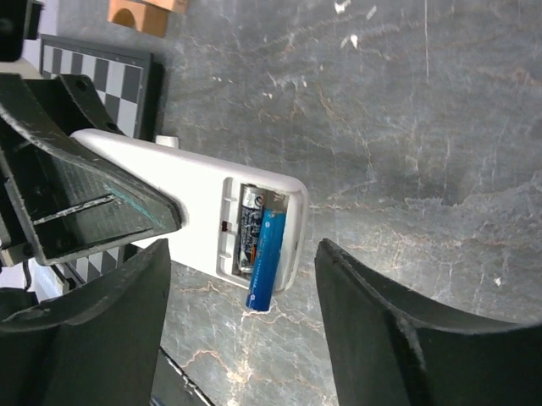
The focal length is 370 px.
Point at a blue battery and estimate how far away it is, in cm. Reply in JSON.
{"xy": [274, 207], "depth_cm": 15.0}
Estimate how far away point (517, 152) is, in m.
0.174
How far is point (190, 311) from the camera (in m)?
0.363
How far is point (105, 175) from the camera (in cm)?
17.1
